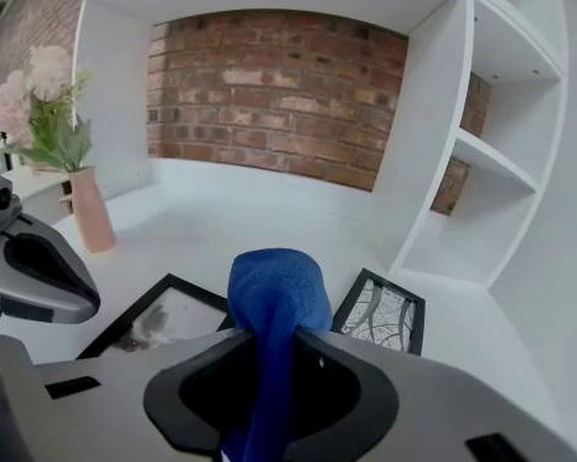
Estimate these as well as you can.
Going straight from the spot at pixel (152, 102) to the brick wall at (278, 93) covers forty-four centimetres.
The Euclidean distance from the spot at pixel (343, 260) to the blue cloth at (276, 287) measures twenty-five centimetres.
From where the picture was taken, the spot at pixel (153, 339) is about fourteen centimetres away.
Between the spot at pixel (267, 186) and the spot at pixel (153, 339), the distance is forty-four centimetres.
